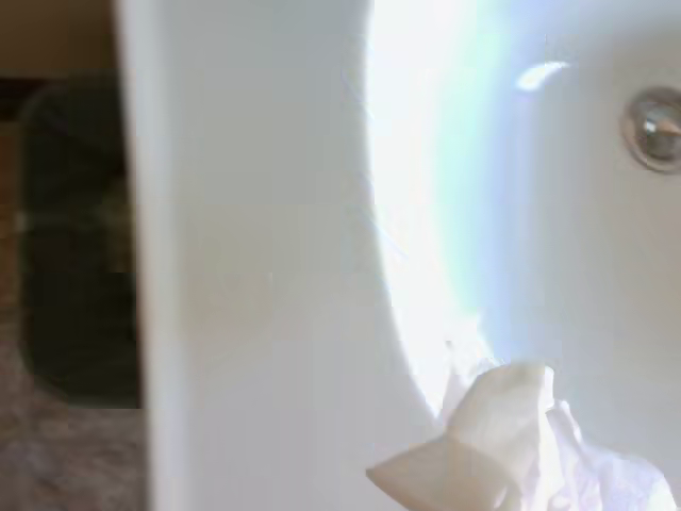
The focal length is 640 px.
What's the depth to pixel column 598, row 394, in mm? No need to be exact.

390 mm.

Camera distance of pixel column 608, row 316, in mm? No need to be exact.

402 mm.

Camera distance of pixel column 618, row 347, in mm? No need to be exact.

401 mm.

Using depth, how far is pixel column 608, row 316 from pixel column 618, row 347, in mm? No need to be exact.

20 mm.

